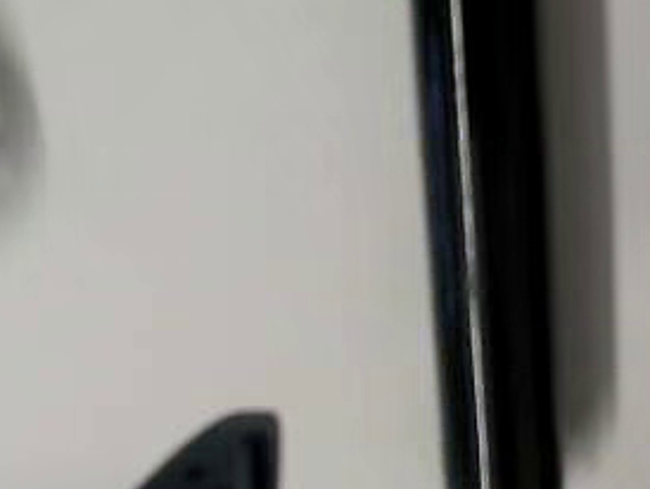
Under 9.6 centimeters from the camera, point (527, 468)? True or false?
False.
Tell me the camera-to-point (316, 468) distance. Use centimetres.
17.6 centimeters.
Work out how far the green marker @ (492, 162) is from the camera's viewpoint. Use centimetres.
15.5 centimeters.
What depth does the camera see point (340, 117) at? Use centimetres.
16.2 centimeters.
